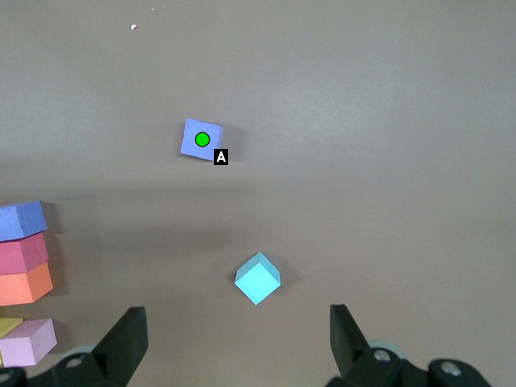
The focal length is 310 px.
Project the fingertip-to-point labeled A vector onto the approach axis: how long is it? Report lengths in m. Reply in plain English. The forward offset of the point labeled A from the gripper's fingertips along the gripper's axis is 0.376 m.
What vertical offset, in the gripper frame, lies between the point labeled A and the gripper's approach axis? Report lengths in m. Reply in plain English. To line the gripper up with the point labeled A in its own frame, it must move 0.109 m up.
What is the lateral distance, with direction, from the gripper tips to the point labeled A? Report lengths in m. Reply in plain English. I need to move sideways to line up with the point labeled A, and the move is 0.081 m left.
